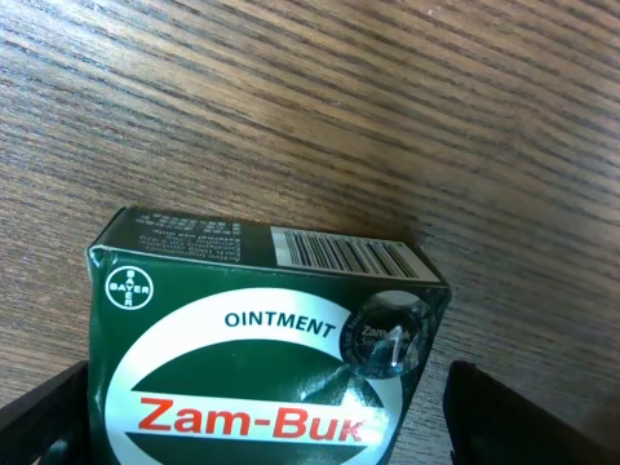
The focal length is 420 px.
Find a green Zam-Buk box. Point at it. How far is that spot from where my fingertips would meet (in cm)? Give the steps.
Where the fingertips would meet: pixel (273, 382), depth ≈ 9.5 cm
Green Zam-Buk box: pixel (264, 323), depth ≈ 7.0 cm
Forward = object depth − fingertip depth = 7.0 − 9.5 = -2.5 cm
Right of the fingertips ≈ -0.1 cm
Down from the fingertips ≈ -1.9 cm
Distance = √(forward² + right² + down²) = √((-2.5)² + (-0.1)² + (-1.9)²) = 3.1 cm
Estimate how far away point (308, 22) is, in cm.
7.9
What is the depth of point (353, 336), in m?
0.071
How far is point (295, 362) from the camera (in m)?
0.072
